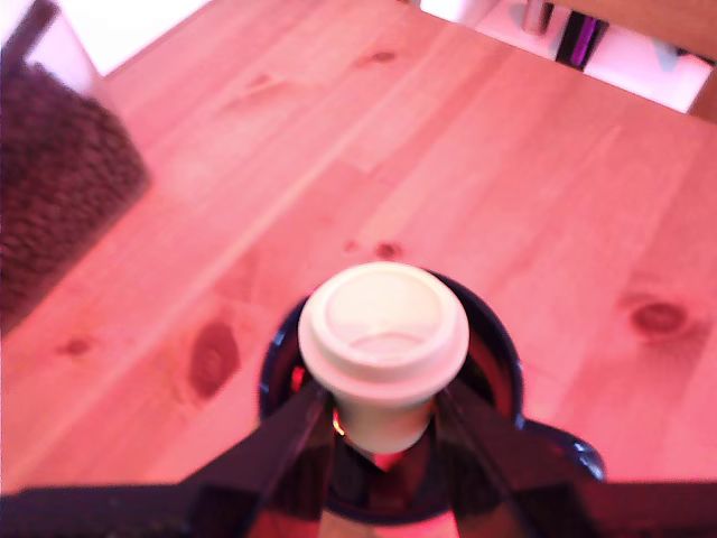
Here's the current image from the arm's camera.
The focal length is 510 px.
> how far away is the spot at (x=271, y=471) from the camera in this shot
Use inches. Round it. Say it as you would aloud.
three inches
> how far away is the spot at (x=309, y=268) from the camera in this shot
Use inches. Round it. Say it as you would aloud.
eleven inches
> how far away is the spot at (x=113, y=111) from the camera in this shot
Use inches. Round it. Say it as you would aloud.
eleven inches
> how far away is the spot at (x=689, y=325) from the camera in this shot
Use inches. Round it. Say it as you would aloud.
ten inches
